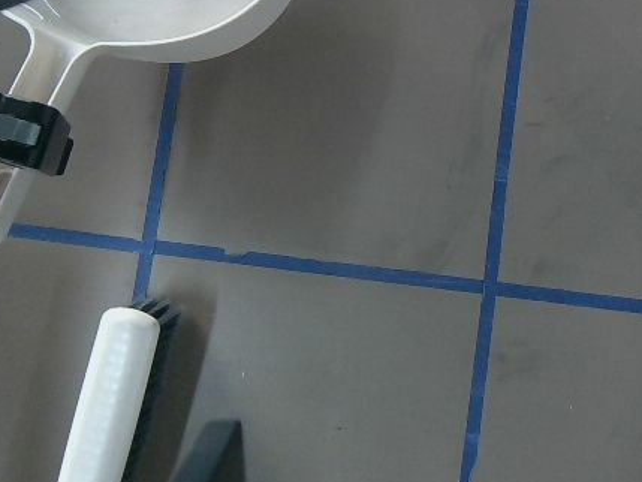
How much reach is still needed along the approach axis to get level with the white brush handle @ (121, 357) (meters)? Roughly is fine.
0.27
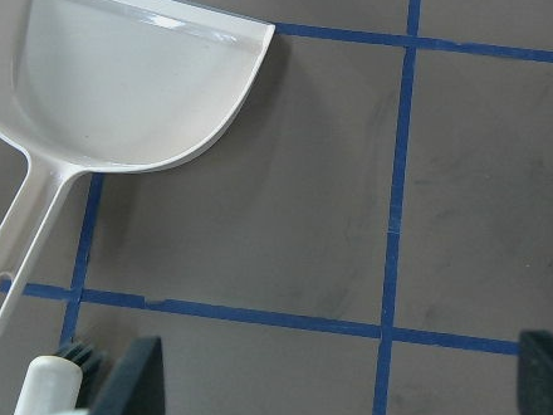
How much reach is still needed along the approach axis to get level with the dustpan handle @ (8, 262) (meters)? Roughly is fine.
0.25
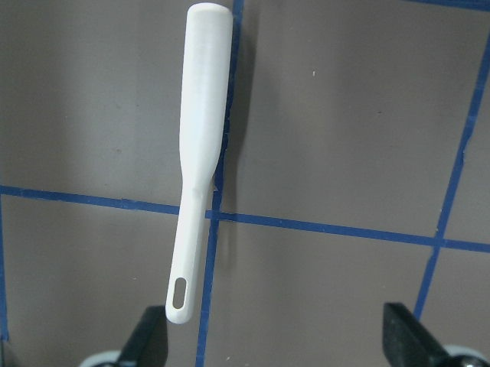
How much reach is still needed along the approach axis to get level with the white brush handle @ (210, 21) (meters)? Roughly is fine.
0.14
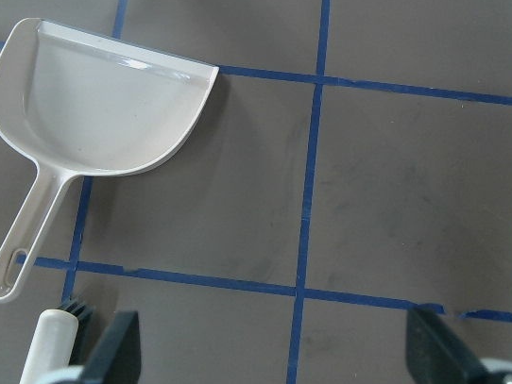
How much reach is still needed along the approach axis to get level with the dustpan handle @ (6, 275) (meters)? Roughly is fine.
0.24
